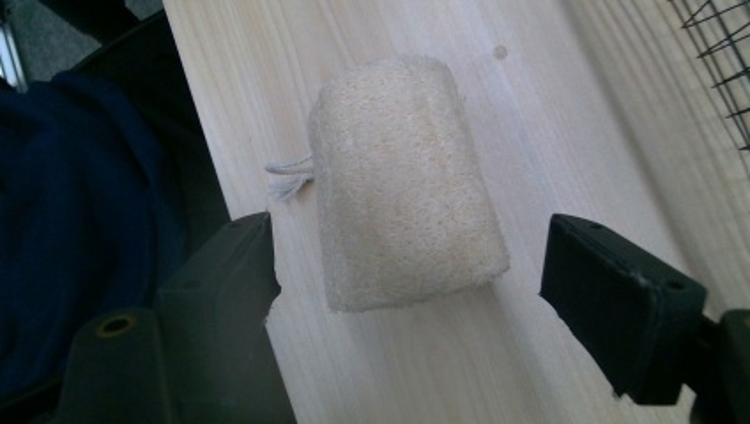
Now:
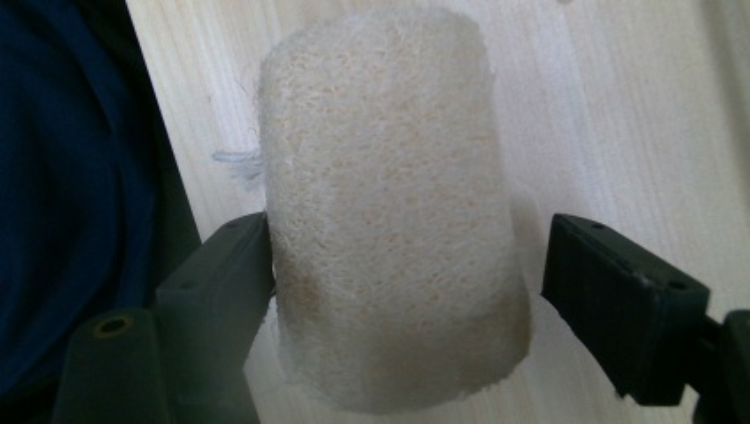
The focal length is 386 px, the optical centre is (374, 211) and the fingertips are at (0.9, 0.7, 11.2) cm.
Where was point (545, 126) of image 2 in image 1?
[500, 138]
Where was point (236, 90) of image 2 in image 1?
[271, 132]
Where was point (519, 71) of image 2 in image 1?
[476, 103]
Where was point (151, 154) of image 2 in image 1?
[181, 203]
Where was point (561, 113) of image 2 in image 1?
[509, 129]
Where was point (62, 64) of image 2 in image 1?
[110, 133]
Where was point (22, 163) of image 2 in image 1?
[74, 211]
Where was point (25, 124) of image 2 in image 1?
[79, 180]
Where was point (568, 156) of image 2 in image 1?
[518, 156]
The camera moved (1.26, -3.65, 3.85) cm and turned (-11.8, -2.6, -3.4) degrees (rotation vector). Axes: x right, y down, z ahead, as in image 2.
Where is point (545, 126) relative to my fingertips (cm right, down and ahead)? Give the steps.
Same point in image 1: (500, 138)
Lens distortion: small
With the camera's turn undone = (500, 138) rotated by (11.8, 2.6, 3.4) degrees = (535, 58)
Shift in y = 58 - 126 = -68 px
Pixels from centre = 58 - 211 = -153 px
Depth = (focal length * move down - pixels from centre * move ahead) / shift = (386 * (-3.65) - (-153) * 3.85) / (-68) = (-1408.9 - (-589.05)) / (-68) = -819.85 / (-68) = 12.1 cm
Right of the camera = (x - centre x) * depth / focal length = (545 - 374) * 12.1 / 386 = 5.4 cm
Down from the camera = (y - centre y) * depth / focal length = (126 - 211) * 12.1 / 386 = -2.7 cm
From the fingertips = (right, down, depth) - fingertips = (5.4, -2.7, 12.1) - (0.9, 0.7, 11.2) = (4.5, -3.4, 0.9) cm
Between the fingers? no
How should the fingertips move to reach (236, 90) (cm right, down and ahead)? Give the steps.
Same point in image 1: (271, 132)
Lens distortion: small
With the camera's turn undone = (271, 132) rotated by (11.8, 2.6, 3.4) degrees = (291, 40)
Shift in x = 291 - 236 = 55 px
Pixels from centre = 291 - 374 = -83 px
Depth = (focal length * move right - pixels from centre * move ahead) / shift = (386 * 1.26 - (-83) * 3.85) / 55 = (486.36 - (-319.55)) / 55 = 805.91 / 55 = 14.7 cm
Right of the camera = (x - centre x) * depth / focal length = (236 - 374) * 14.7 / 386 = -5.3 cm
Down from the camera = (y - centre y) * depth / focal length = (90 - 211) * 14.7 / 386 = -4.6 cm
From the fingertips = (right, down, depth) - fingertips = (-5.3, -4.6, 14.7) - (0.9, 0.7, 11.2) = (-6.2, -5.3, 3.5) cm
Between the fingers? no
